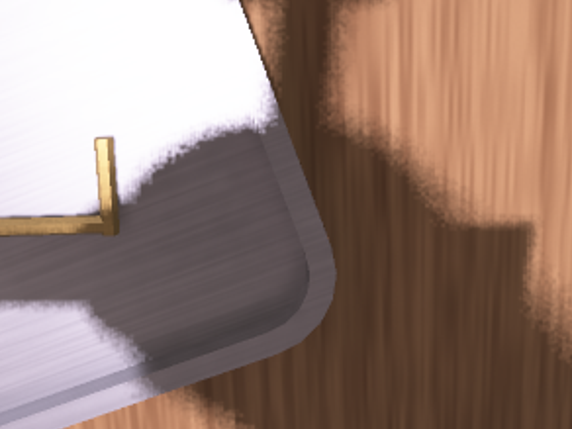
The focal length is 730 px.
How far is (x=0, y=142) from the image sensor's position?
17.9cm

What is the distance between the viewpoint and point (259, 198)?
0.619 feet

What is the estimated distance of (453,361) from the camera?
210mm

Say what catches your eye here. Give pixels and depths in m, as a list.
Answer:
- hex key [16,224]: 0.182 m
- tray [12,138]: 0.179 m

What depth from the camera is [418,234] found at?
19.8 cm

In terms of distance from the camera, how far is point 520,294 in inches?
8.08

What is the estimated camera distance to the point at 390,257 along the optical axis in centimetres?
19.9

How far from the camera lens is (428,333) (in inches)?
8.16

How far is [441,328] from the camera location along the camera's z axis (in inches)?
8.14
